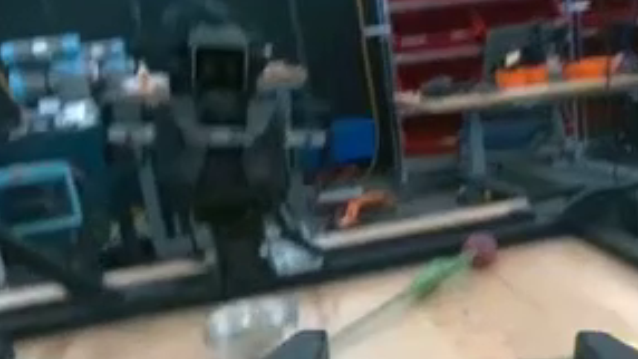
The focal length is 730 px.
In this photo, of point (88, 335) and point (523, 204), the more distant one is point (523, 204).
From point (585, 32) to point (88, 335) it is 4.2 m.
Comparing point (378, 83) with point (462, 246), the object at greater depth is point (378, 83).
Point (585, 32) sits 4.4 m from the camera.
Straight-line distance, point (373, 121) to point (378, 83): 0.3 m.
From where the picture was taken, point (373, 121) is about 4.6 m away.
